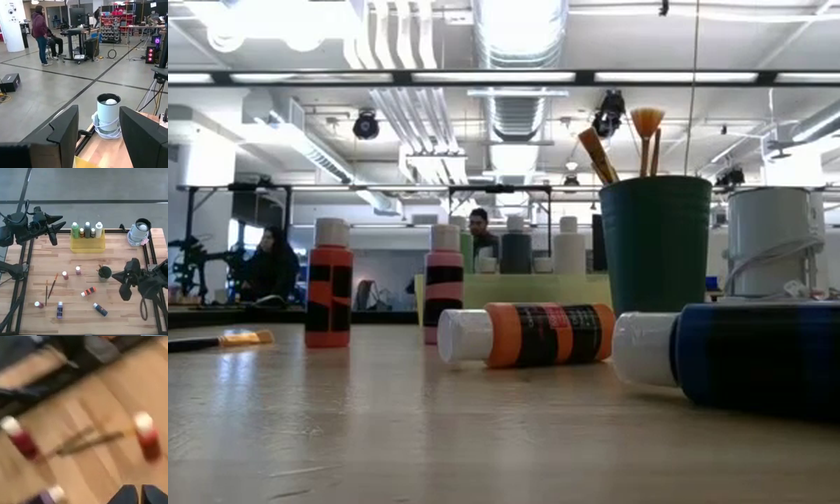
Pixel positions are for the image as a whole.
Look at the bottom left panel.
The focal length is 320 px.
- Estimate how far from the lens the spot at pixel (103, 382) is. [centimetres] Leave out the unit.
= 71.6
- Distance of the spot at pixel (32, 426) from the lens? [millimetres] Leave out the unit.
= 701
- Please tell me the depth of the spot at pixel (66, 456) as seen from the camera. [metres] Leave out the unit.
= 0.619
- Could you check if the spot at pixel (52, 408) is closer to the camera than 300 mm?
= no
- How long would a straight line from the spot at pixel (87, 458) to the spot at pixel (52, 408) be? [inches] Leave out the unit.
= 6.8
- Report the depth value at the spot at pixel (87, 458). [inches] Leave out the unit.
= 23.5
